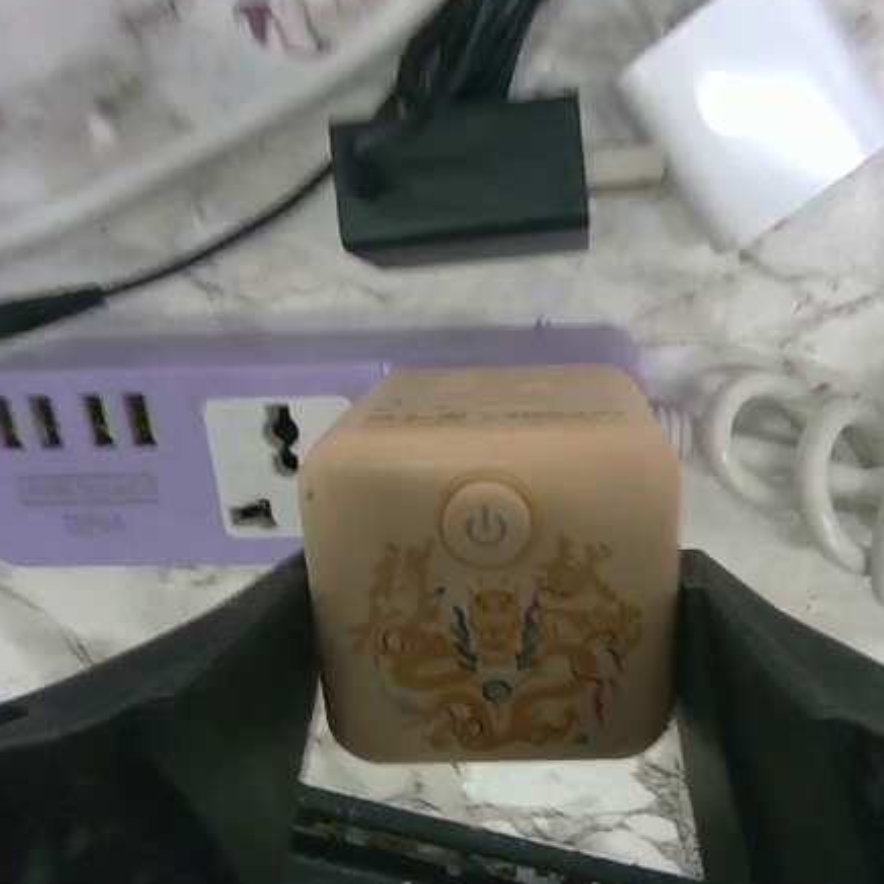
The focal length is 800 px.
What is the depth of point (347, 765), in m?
0.248
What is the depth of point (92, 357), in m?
0.181
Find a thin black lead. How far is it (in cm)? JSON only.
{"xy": [15, 317], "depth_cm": 16.6}
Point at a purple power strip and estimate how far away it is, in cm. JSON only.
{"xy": [146, 451], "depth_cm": 17.8}
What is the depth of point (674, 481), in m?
0.115
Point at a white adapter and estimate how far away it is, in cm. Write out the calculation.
Pixel: (759, 100)
Edges: (666, 161), (846, 43)
Apparent span = sqrt((846 - 666)^2 + (161 - 43)^2) = 215 px
True span: about 4.0 cm
Distance from the camera = focal length * true span / apparent span = 800 * 4.0 / 215 = 14.9 cm
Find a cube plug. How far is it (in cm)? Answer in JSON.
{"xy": [487, 582], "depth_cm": 11.7}
